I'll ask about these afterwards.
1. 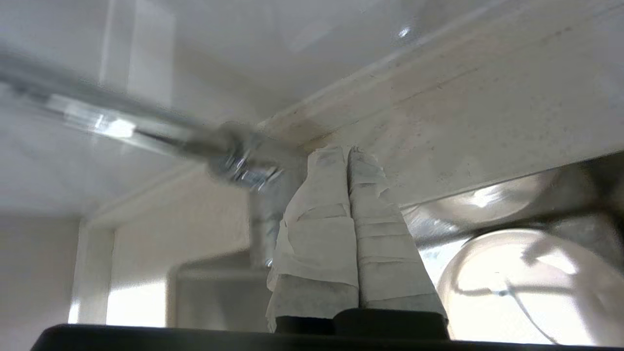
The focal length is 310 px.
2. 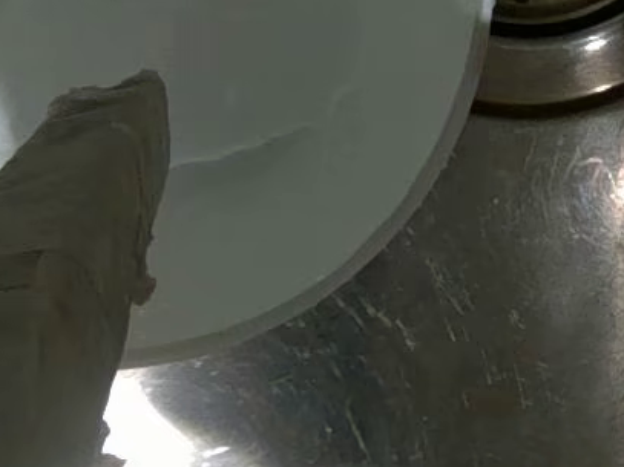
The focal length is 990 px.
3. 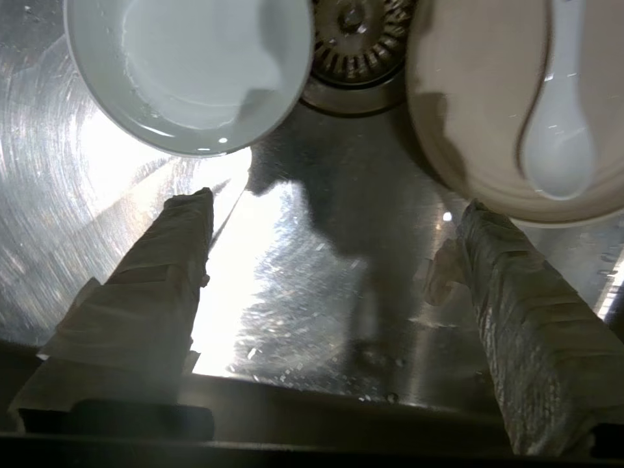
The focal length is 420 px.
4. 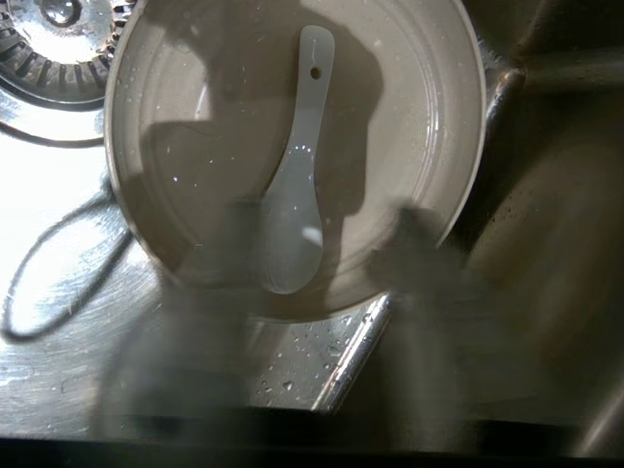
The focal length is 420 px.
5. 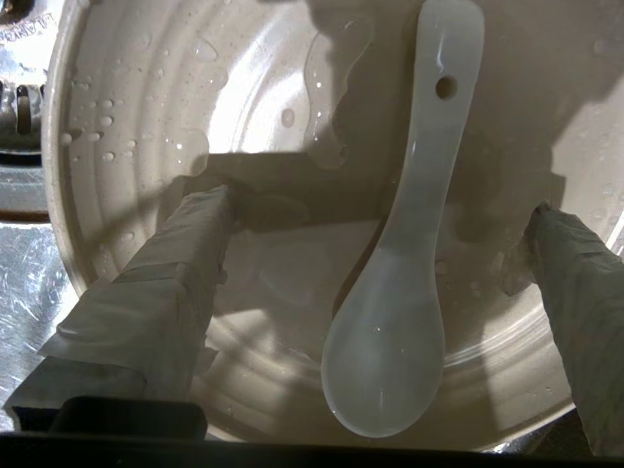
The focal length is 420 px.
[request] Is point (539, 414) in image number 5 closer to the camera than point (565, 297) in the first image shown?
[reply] Yes.
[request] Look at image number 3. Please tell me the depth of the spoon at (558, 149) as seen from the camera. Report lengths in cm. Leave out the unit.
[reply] 26.5
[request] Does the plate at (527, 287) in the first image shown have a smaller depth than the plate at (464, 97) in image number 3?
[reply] No.
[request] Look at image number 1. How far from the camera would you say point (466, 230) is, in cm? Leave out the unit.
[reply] 40.3
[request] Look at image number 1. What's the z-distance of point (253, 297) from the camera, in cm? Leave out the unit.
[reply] 51.4
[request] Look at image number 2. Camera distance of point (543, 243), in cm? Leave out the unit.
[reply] 22.3
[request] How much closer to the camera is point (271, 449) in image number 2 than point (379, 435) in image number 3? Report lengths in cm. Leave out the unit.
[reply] 7.9
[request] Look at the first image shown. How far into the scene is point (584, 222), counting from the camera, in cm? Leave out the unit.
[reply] 33.3
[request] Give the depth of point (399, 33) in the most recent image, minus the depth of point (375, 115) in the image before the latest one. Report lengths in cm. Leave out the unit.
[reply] -12.7
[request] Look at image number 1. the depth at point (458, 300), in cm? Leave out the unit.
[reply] 39.7
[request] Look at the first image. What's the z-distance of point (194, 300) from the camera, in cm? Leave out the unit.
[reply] 47.3
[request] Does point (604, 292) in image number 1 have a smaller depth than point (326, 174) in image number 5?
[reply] No.
